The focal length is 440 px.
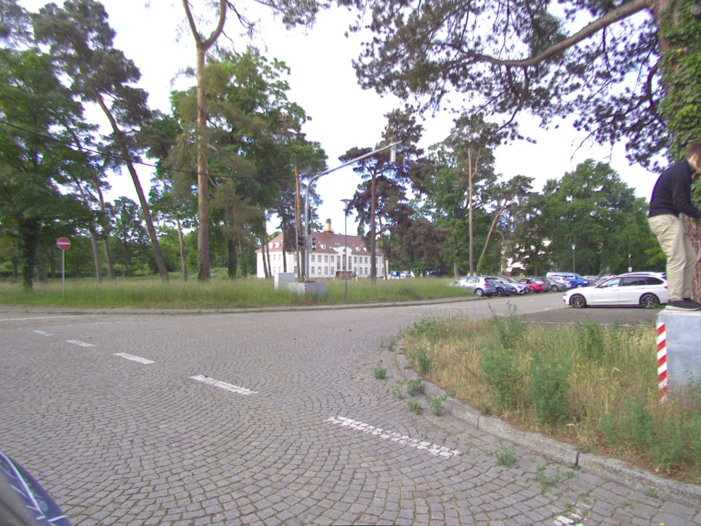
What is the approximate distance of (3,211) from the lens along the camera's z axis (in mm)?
23014

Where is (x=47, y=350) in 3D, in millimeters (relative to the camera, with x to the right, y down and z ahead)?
(-6144, 1735, 9177)

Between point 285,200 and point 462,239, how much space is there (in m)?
34.0

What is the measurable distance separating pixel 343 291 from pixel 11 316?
14514 mm

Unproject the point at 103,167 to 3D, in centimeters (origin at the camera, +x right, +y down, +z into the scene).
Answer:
(-1651, -625, 3005)

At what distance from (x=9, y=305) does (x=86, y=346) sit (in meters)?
17.8

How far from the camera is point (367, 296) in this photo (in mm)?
24417

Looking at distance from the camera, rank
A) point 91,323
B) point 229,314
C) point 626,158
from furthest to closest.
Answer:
point 229,314, point 91,323, point 626,158

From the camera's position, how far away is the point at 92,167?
27.1 metres

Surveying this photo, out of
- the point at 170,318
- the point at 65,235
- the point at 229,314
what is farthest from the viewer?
the point at 65,235

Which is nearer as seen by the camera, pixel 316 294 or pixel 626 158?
pixel 626 158

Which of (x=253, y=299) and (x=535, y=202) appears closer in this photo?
(x=253, y=299)

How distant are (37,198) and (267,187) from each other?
15762 mm

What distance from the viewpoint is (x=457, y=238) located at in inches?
3111

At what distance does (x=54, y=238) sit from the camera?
25.6 m

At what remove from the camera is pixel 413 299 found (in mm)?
25365

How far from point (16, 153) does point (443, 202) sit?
212ft

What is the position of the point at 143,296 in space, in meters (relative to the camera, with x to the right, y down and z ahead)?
(-9.87, 1.58, 21.38)

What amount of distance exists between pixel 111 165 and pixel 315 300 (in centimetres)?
1889

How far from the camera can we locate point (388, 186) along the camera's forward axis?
1444 inches

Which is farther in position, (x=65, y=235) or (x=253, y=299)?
(x=65, y=235)

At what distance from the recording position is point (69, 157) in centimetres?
2666

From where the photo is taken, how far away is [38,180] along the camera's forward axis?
2341 cm
